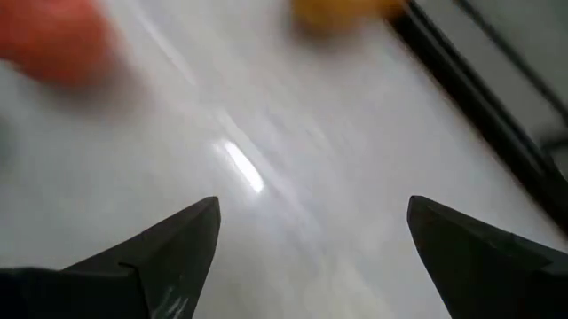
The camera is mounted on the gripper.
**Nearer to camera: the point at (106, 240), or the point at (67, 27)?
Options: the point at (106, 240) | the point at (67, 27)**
the point at (67, 27)

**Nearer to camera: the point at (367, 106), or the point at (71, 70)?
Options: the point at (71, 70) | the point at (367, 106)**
the point at (71, 70)

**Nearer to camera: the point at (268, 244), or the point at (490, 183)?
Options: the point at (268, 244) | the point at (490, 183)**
the point at (268, 244)

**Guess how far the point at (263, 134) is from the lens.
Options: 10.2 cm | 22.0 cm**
22.0 cm

